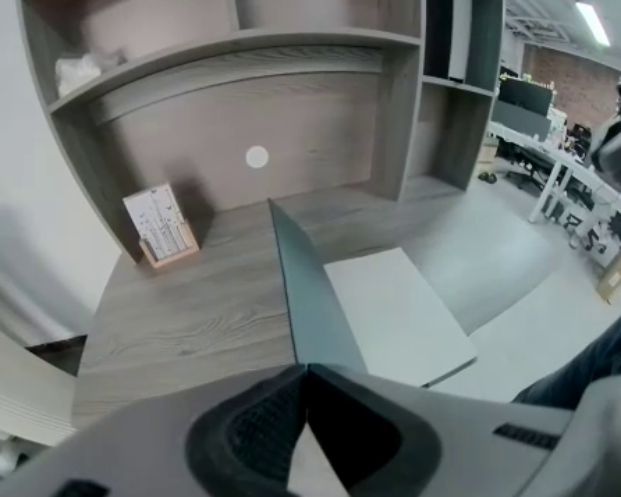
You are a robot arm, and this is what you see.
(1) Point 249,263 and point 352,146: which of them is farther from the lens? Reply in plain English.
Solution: For point 249,263 versus point 352,146, the deeper object is point 352,146.
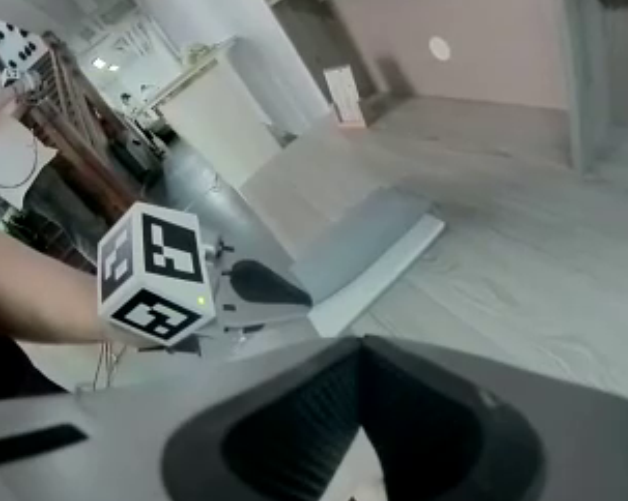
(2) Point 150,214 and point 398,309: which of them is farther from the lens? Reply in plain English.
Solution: For point 150,214 versus point 398,309, the deeper object is point 398,309.
